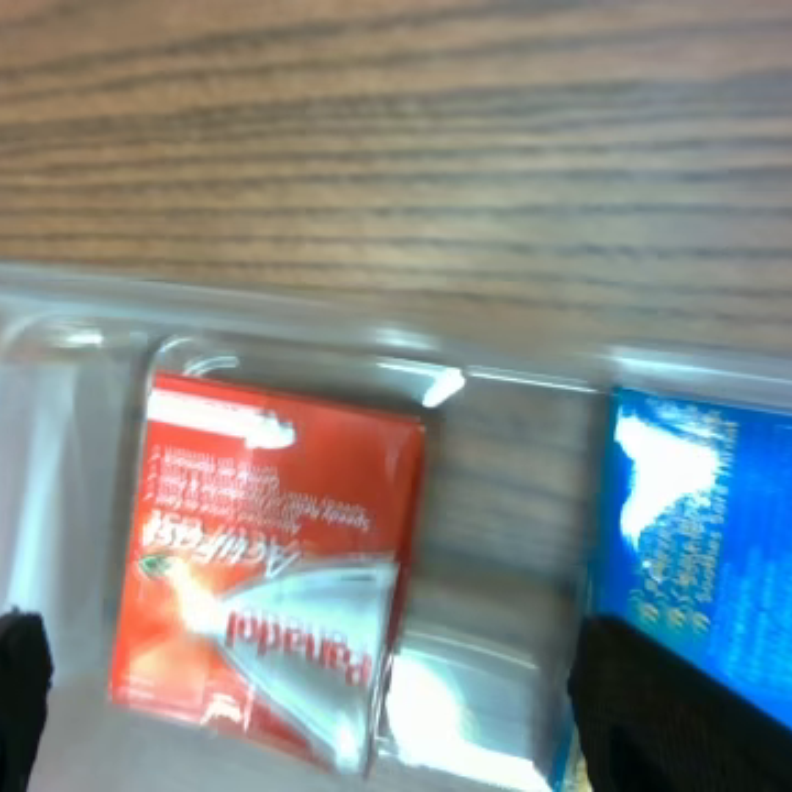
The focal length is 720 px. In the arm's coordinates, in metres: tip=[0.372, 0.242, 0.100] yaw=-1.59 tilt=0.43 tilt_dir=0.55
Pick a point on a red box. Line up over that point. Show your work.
Red box: at (278, 474)
Going straight down, the gripper lands at: (376, 520)
Gap right in the image ~ -0.024 m
Gap up in the image ~ 0.010 m
Image right, in the arm's axes = (cos(yaw), sin(yaw)) = (cos(-1.59), sin(-1.59)) = (-0.019, -1.000)
Image up, in the arm's axes = (-sin(yaw), cos(yaw)) = (1.000, -0.019)
Move = gap right * image right + gap up * image up = -0.024 * (-0.019, -1.000) + 0.010 * (1.000, -0.019) = (0.010, 0.024) m
Target = tip + move = (0.372, 0.242) + (0.010, 0.024) = (0.382, 0.266) m
Length of the move = sqrt(0.010**2 + 0.024**2) = 0.026 m
Lined up before the move (within 0.02 m)? 0.026 >= 0.02, so no
